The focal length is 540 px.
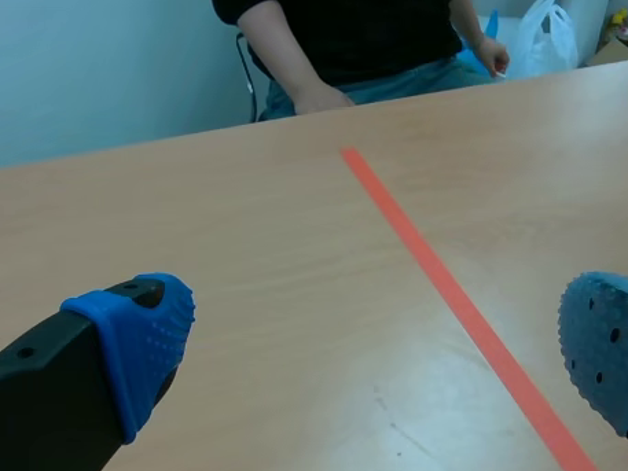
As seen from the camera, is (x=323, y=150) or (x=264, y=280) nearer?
(x=264, y=280)

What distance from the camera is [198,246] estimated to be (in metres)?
0.489

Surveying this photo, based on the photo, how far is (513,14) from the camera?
2.432 metres

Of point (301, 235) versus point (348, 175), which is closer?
point (301, 235)

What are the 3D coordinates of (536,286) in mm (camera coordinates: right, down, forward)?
(185, 42, 441)

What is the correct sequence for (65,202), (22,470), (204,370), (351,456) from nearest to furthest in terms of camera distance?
(22,470) < (351,456) < (204,370) < (65,202)

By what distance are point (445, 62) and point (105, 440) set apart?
3.586 ft

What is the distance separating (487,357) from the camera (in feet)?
1.269

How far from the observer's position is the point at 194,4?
1.008 metres

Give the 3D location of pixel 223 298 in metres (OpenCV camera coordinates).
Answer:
(-0.073, 0.052, 0.439)

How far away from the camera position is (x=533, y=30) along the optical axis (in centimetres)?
194.5

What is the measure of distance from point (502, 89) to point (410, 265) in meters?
0.382

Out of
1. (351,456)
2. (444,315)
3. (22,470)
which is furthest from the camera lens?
(444,315)

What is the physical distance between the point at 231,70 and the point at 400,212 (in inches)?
28.28

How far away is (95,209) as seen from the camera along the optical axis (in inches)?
21.09

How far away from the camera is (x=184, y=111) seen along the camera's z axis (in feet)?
3.643

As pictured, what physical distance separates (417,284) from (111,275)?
25.7 centimetres

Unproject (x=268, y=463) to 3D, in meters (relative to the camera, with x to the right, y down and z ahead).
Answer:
(-0.028, 0.142, 0.329)

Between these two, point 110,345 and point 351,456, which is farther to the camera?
point 351,456

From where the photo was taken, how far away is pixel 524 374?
374mm

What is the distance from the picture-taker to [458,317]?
1.369 ft

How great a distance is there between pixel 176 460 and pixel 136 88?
0.846 meters

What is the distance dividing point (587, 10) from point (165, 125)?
1.972 m
